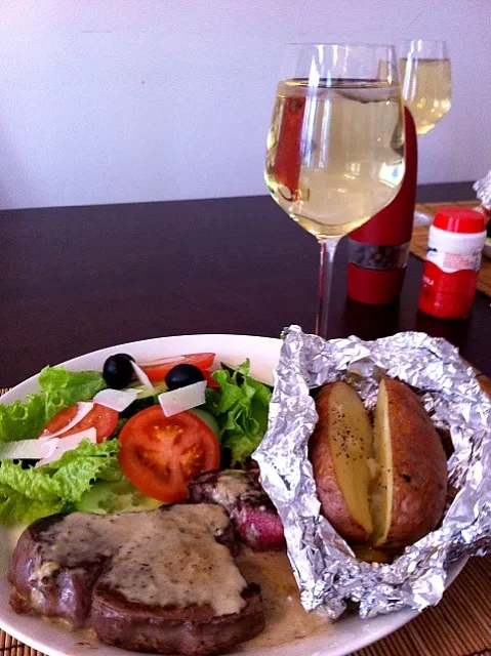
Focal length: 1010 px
The difference in camera distance, the pepper grinder at (384, 238) minus the white wine glass at (334, 144), is 15.9 cm.
Measured point to point, the tomato slice at (166, 452) and the baked potato at (377, 466) are 14.6 cm apart.
Of the curly lettuce at (239, 410) and the steak at (139, 578), nearest the camera position is the steak.
In the real scene, the steak at (139, 578) and the white wine glass at (334, 144) are separated by 28.1 cm, point to point.
